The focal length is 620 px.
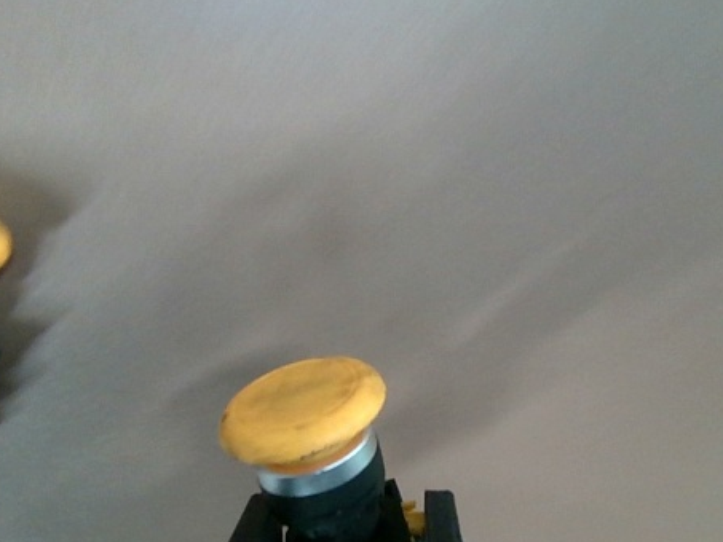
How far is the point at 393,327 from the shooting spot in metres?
0.207

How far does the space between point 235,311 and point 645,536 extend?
0.653ft

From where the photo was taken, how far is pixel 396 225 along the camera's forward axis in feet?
0.646

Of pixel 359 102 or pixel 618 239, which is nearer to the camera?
pixel 359 102

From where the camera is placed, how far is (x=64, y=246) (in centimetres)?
18.4

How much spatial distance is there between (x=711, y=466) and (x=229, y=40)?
245 millimetres

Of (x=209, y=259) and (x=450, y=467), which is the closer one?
(x=209, y=259)

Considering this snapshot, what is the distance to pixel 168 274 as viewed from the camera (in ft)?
0.626

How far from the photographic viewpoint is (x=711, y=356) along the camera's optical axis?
23.1 cm

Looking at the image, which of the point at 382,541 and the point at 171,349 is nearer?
the point at 382,541

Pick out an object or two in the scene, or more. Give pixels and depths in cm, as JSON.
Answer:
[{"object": "black-bodied yellow button", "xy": [304, 413], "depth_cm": 13.1}]

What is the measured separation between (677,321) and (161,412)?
0.186 metres

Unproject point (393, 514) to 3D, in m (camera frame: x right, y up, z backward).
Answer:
(0.008, -0.059, -0.147)

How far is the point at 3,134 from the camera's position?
173 millimetres

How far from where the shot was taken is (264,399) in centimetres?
14.0

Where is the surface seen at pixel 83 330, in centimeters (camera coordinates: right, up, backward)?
(-8.5, -1.9, -19.2)

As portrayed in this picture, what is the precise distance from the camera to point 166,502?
8.34 inches

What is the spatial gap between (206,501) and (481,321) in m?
0.114
